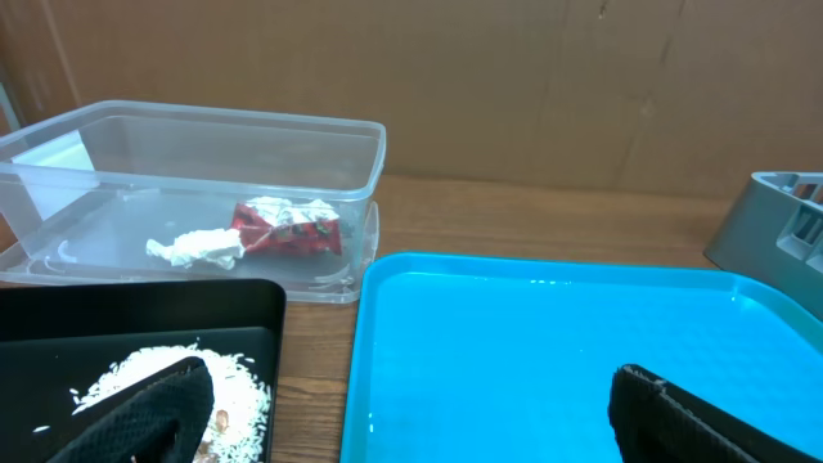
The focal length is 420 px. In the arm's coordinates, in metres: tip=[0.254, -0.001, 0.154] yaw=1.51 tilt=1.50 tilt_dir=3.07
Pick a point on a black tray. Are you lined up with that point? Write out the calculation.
Black tray: pixel (77, 315)
Where the gripper would land if it went straight down: below the picture
Error right in the picture ≈ -0.233 m
Error up in the picture ≈ 0.167 m
Picture right, in the arm's axes = (cos(yaw), sin(yaw)) = (cos(1.51), sin(1.51)) = (0.061, 0.998)
Picture up, in the arm's axes = (-sin(yaw), cos(yaw)) = (-0.998, 0.061)
Move = error right × picture right + error up × picture up = -0.233 × (0.061, 0.998) + 0.167 × (-0.998, 0.061) = (-0.181, -0.222) m
Goal = tip + move = (0.254, -0.001) + (-0.181, -0.222) = (0.073, -0.223) m
Distance to move = √((-0.181)² + (-0.222)²) = 0.286 m
Lined up (within 0.02 m)? 0.286 ≥ 0.02, so no
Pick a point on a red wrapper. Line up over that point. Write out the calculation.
Red wrapper: pixel (289, 229)
Where the gripper would land if it went straight down: below the picture
Error right in the picture ≈ -0.091 m
Error up in the picture ≈ 0.234 m
Picture right, in the arm's axes = (cos(yaw), sin(yaw)) = (cos(1.51), sin(1.51)) = (0.061, 0.998)
Picture up, in the arm's axes = (-sin(yaw), cos(yaw)) = (-0.998, 0.061)
Move = error right × picture right + error up × picture up = -0.091 × (0.061, 0.998) + 0.234 × (-0.998, 0.061) = (-0.239, -0.077) m
Goal = tip + move = (0.254, -0.001) + (-0.239, -0.077) = (0.015, -0.078) m
Distance to move = √((-0.239)² + (-0.077)²) = 0.251 m
Lined up already (within 0.02 m)? 0.251 ≥ 0.02, so no
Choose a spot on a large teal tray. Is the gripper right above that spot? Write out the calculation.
Large teal tray: pixel (553, 347)
Where the gripper would land if it went straight down: below the picture
Error right in the picture ≈ 0.132 m
Error up in the picture ≈ 0.181 m
Picture right, in the arm's axes = (cos(yaw), sin(yaw)) = (cos(1.51), sin(1.51)) = (0.061, 0.998)
Picture up, in the arm's axes = (-sin(yaw), cos(yaw)) = (-0.998, 0.061)
Move = error right × picture right + error up × picture up = 0.132 × (0.061, 0.998) + 0.181 × (-0.998, 0.061) = (-0.173, 0.143) m
Goal = tip + move = (0.254, -0.001) + (-0.173, 0.143) = (0.081, 0.142) m
Distance to move = √((-0.173)² + 0.143²) = 0.224 m
Lined up (within 0.02 m)? 0.224 ≥ 0.02, so no
